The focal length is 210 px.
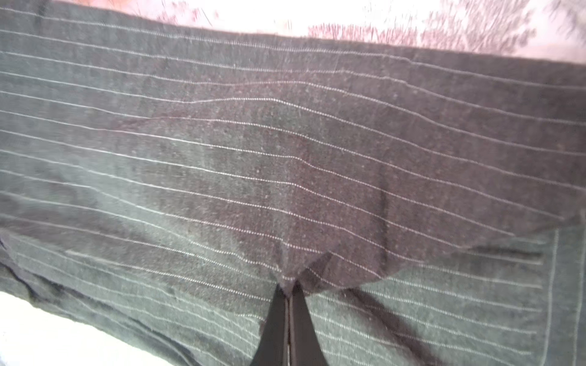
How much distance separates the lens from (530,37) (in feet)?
0.350

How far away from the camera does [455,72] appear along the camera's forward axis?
0.115m

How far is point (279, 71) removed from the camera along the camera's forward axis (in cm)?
13.3

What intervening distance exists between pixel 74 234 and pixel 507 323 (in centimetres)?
26.1

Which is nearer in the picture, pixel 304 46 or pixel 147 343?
pixel 304 46

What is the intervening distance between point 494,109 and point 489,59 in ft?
0.083

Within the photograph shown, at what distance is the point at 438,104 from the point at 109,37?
23.4 centimetres

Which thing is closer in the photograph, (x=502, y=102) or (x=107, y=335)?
(x=502, y=102)

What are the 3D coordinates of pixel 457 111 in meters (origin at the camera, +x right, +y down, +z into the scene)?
(0.094, -0.035, 0.114)

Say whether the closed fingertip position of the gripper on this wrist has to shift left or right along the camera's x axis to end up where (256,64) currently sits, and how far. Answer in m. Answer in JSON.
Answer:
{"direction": "left", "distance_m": 0.021}

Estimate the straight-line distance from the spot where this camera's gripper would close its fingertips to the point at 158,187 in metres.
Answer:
0.092

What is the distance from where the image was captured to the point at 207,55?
0.144 meters

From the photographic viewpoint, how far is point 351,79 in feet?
0.406

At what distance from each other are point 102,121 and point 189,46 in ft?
0.254

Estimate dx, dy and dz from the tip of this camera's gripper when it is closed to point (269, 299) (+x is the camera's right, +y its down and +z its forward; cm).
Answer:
(-1.1, 1.6, 2.6)

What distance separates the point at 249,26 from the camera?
0.463ft

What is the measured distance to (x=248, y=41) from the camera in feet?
0.459

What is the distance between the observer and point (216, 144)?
0.120 m

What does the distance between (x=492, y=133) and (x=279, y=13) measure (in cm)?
14.4

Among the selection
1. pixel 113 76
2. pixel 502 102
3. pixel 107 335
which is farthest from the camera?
pixel 107 335

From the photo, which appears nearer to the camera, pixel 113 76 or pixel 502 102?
pixel 502 102

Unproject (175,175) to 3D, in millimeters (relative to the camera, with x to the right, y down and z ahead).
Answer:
(-67, -2, 120)

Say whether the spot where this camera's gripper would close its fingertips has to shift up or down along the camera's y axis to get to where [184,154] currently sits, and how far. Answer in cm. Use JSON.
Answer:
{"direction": "up", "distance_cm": 6.3}

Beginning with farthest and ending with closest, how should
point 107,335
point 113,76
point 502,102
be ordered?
1. point 107,335
2. point 113,76
3. point 502,102

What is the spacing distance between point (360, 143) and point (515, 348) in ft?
0.415

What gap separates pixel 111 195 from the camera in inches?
5.12

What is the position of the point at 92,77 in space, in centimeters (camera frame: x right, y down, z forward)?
(-14.8, -7.1, 15.3)
